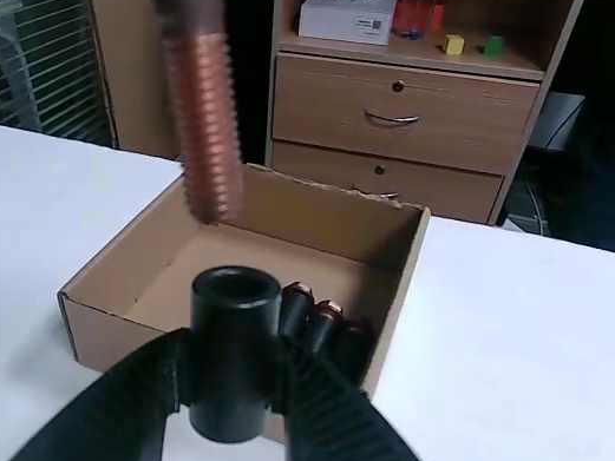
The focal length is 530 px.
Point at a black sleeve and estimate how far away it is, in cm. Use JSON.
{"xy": [235, 333], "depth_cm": 11.9}
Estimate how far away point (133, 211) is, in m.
0.406
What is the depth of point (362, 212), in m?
0.347
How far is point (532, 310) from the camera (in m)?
0.320
